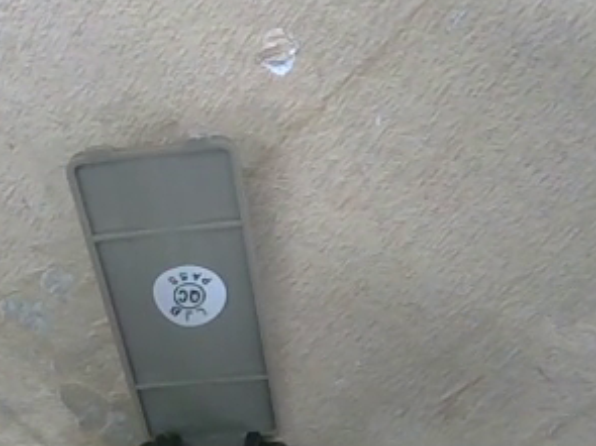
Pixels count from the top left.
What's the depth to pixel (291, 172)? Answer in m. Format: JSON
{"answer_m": 0.134}
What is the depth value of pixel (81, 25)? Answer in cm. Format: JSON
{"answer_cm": 12.7}
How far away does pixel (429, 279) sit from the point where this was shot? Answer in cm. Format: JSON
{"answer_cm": 13.9}
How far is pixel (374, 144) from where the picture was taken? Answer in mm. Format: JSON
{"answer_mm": 132}
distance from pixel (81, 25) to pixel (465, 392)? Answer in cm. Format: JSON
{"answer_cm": 8.4}
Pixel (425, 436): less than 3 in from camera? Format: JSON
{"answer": false}
